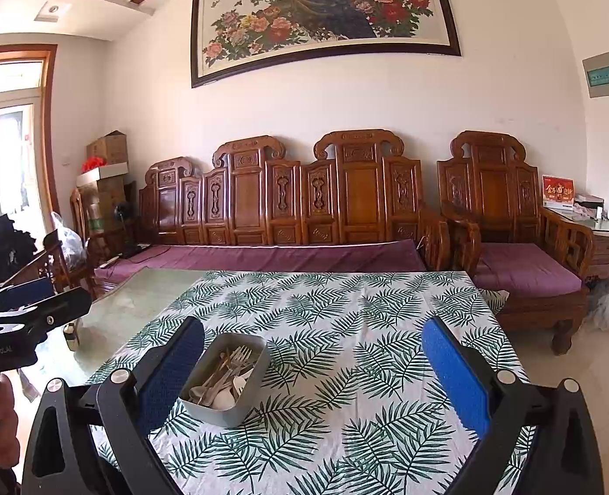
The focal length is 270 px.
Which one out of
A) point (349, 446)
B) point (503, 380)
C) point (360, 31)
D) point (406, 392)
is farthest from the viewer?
point (360, 31)

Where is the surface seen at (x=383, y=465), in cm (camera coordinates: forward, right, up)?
(28.4, 11.1, -31.8)

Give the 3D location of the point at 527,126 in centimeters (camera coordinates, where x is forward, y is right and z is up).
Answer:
(111.4, 137.9, 75.4)

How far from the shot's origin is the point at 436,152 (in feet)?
4.476

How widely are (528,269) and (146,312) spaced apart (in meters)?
1.525

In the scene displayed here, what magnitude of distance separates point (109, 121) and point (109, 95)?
28.4 centimetres

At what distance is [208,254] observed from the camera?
1.548 m

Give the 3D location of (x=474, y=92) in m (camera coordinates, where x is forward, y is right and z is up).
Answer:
(1.169, 1.007, 0.924)

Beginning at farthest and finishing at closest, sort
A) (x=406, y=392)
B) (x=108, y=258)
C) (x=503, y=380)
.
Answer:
1. (x=108, y=258)
2. (x=406, y=392)
3. (x=503, y=380)

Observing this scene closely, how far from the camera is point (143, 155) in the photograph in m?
1.876

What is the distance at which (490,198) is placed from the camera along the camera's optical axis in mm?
1263

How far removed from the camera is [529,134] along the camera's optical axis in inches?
44.34

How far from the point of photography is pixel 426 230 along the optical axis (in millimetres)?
1191

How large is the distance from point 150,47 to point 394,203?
234.6cm

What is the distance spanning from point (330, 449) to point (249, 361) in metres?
0.260

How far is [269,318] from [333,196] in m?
0.992

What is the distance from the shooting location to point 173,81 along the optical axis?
1.609 m

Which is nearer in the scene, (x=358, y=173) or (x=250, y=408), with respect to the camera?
(x=250, y=408)

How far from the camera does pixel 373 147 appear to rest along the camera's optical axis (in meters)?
1.421

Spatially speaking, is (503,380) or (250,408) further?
(250,408)

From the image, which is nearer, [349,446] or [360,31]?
[349,446]

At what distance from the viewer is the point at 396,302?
0.705m

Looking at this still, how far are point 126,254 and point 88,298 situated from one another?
1930 mm
